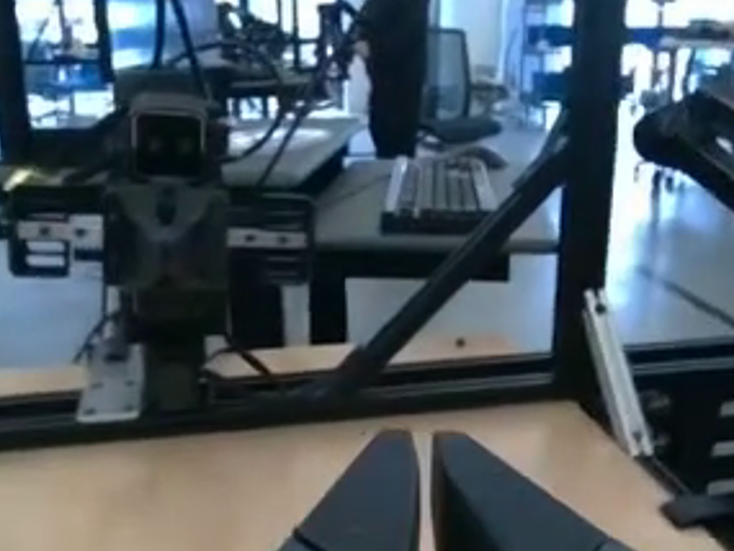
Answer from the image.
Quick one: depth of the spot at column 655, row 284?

3.6 m, roughly.

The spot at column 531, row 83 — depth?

About 4.9 m from the camera.

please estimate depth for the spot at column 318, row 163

I'd say 1.2 m.

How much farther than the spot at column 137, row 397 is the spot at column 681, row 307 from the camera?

2.6 m.

